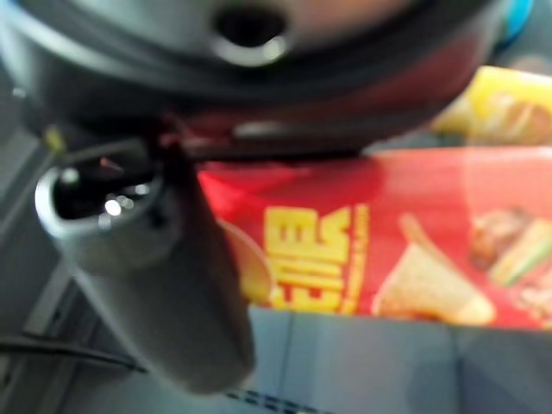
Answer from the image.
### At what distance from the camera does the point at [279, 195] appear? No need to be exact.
I'd say 7 centimetres.

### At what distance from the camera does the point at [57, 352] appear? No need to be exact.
I'd say 26 centimetres.

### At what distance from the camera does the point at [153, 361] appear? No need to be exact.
I'd say 7 centimetres.

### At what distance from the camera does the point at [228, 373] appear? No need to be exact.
I'd say 8 centimetres.

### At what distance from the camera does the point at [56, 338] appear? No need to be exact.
I'd say 26 centimetres.

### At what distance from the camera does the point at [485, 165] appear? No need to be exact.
I'd say 6 centimetres.

